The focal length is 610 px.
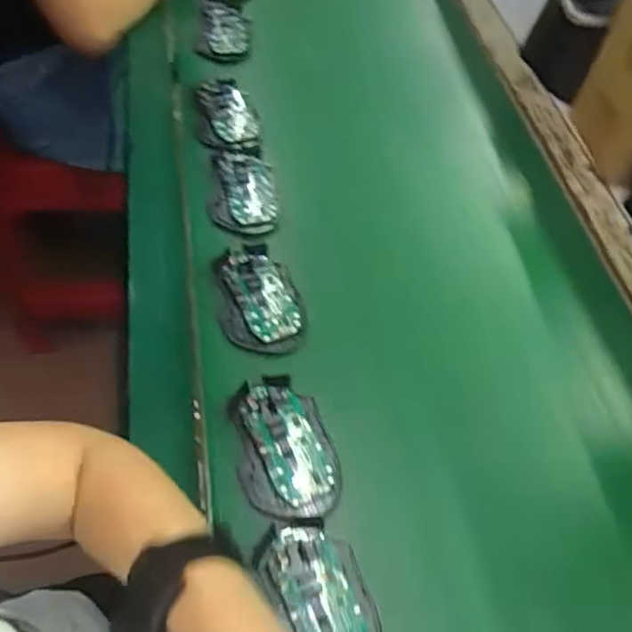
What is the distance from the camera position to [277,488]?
18.22 inches

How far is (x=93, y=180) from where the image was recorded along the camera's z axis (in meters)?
1.166

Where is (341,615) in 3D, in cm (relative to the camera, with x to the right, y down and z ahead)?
(1.7, 20.1, 41.0)

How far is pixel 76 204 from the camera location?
1172 mm

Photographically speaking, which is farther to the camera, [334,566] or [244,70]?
[244,70]

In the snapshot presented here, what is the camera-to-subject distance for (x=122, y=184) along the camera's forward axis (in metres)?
1.171

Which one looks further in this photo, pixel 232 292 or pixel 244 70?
pixel 244 70

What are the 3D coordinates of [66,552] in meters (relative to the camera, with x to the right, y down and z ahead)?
(-0.238, 0.225, 0.583)

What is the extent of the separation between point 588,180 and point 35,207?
3.164 ft

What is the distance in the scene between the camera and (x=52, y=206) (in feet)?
3.858

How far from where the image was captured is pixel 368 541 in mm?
556

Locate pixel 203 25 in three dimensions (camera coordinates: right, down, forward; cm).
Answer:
(-15.7, -40.5, 85.3)

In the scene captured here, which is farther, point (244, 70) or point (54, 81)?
point (54, 81)

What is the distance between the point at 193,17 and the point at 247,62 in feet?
0.435

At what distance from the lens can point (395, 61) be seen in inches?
31.40

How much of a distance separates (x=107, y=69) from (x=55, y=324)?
20.67 inches

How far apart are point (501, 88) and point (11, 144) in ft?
2.866

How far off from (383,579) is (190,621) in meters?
0.295

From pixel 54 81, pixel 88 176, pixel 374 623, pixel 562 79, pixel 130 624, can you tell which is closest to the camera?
pixel 130 624

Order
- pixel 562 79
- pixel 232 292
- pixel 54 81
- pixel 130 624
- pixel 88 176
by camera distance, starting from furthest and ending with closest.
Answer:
1. pixel 88 176
2. pixel 54 81
3. pixel 562 79
4. pixel 232 292
5. pixel 130 624

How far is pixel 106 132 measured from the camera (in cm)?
111.1

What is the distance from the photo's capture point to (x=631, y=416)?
0.566m

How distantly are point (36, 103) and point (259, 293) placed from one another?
768 millimetres
